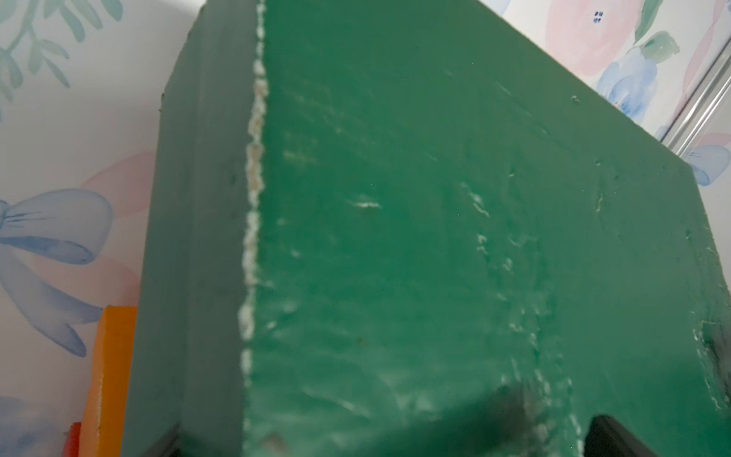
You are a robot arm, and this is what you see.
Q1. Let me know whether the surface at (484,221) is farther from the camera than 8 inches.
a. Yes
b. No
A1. b

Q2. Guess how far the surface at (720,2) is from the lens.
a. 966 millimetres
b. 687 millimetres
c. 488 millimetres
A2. c

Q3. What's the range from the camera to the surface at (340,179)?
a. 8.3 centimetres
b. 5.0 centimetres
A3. a

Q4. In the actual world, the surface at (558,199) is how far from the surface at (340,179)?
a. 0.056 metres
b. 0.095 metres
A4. b

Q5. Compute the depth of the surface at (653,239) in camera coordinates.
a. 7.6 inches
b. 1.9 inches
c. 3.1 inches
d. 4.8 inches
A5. a

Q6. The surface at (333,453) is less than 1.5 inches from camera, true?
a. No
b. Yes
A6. a

